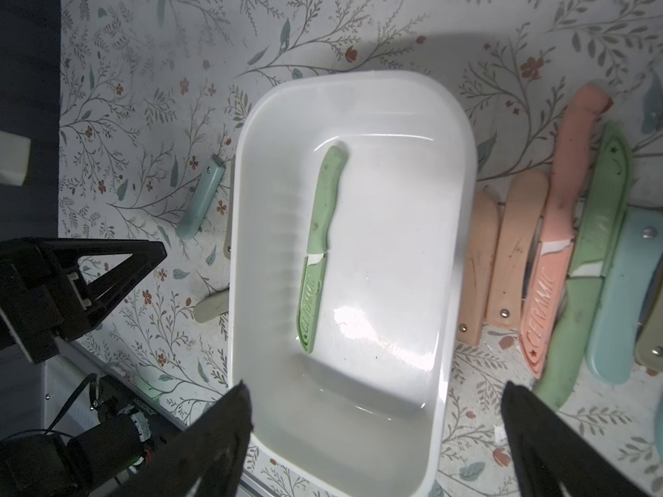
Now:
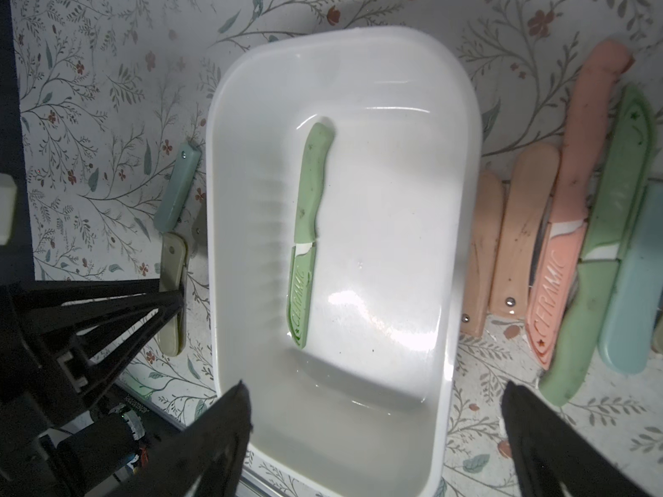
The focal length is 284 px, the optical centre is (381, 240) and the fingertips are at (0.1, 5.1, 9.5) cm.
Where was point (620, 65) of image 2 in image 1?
[600, 105]
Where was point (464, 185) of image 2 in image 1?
[461, 206]
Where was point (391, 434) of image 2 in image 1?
[390, 439]
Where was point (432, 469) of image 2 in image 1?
[428, 472]
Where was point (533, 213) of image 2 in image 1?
[525, 232]
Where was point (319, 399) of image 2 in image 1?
[322, 403]
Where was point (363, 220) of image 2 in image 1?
[371, 234]
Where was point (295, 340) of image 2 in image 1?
[303, 345]
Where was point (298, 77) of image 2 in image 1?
[318, 107]
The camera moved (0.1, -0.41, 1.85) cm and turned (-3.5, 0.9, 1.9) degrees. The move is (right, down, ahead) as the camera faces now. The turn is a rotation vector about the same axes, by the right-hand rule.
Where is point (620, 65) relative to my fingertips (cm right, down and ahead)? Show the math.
In image 1: (600, 105)
Lens distortion: small
Without the rotation = (600, 105) rotated by (3.5, -0.9, -1.9) degrees = (595, 77)
Disparity in x = 595 − 620 = -25 px
Pixels from centre = 595 − 381 = 214 px
Depth = (focal length × move right − pixels from centre × move ahead) / disparity = (284 × 0.1 − 214 × 1.85) / (-25) = (28.4 − 395.9) / (-25) = -367.5 / (-25) = 14.7 cm
Right of the camera ≈ 12.4 cm
Down from the camera ≈ -8.5 cm
From the fingertips = (right, down, depth) − fingertips = (12.4, -8.5, 14.7) − (0.1, 5.1, 9.5) = (12.3, -13.6, 5.2) cm
Between the fingers? no
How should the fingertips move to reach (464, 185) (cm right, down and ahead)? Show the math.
In image 1: (461, 206)
Lens distortion: small
Without the rotation = (461, 206) rotated by (3.5, -0.9, -1.9) degrees = (455, 186)
Disparity in x = 455 − 464 = -9 px, too small to triangulate
Estimated depth ≈ 12.3 cm
Right of the camera ≈ 3.6 cm
Down from the camera ≈ -2.2 cm
From the fingertips = (right, down, depth) − fingertips = (3.6, -2.2, 12.3) − (0.1, 5.1, 9.5) = (3.5, -7.3, 2.8) cm
Between the fingers? no
